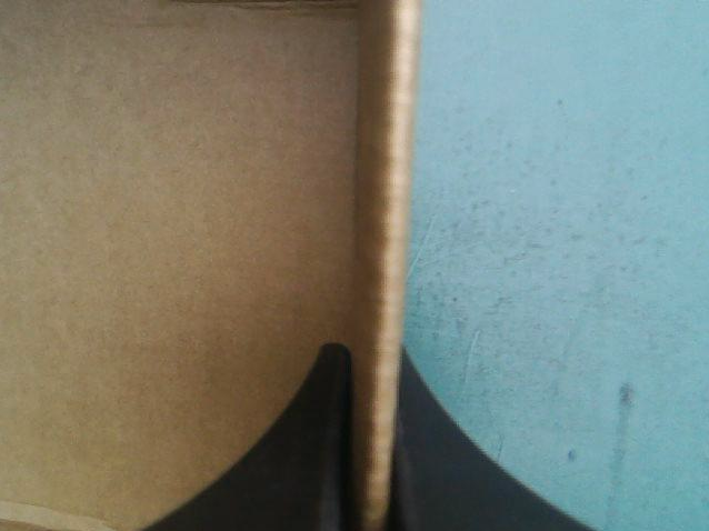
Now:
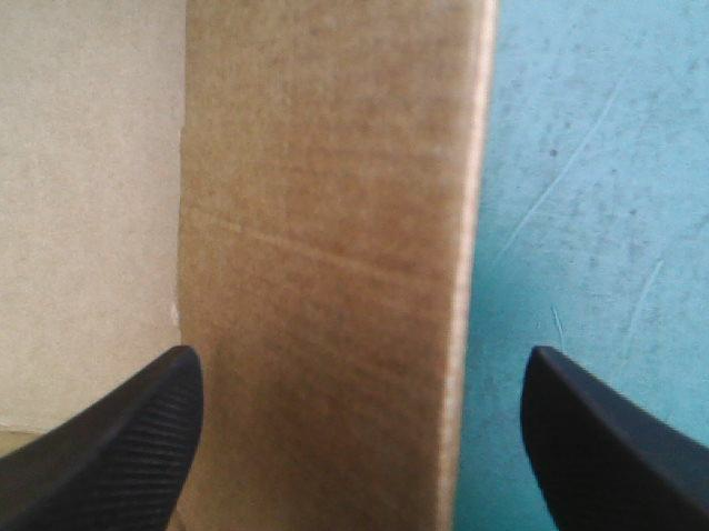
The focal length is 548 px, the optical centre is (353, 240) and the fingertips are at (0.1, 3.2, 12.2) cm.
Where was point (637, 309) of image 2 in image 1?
[468, 365]
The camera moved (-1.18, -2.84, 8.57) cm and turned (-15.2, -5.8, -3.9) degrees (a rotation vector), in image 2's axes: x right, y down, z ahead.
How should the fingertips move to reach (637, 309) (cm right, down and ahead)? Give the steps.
Same point in image 1: (468, 365)
Lens distortion: small
Without the rotation = (468, 365) rotated by (15.2, 5.8, 3.9) degrees = (520, 228)
Parallax in x = 520 - 637 = -117 px
Pixels from centre = 520 - 353 = 167 px
Depth = (focal length * move right - pixels from centre * move ahead) / parallax = (548 * (-1.18) - 167 * 8.57) / (-117) = (-646.64 - 1431.19) / (-117) = -2077.83 / (-117) = 17.8 cm
Right of the camera = (x - centre x) * depth / focal length = (637 - 353) * 17.8 / 548 = 9.2 cm
Down from the camera = (y - centre y) * depth / focal length = (309 - 240) * 17.8 / 548 = 2.2 cm
Offset = (right, down, depth) - fingertips = (9.2, 2.2, 17.8) - (0.1, 3.2, 12.2) = (9.1, -1.0, 5.6) cm
Is that point where the fingertips would close? no
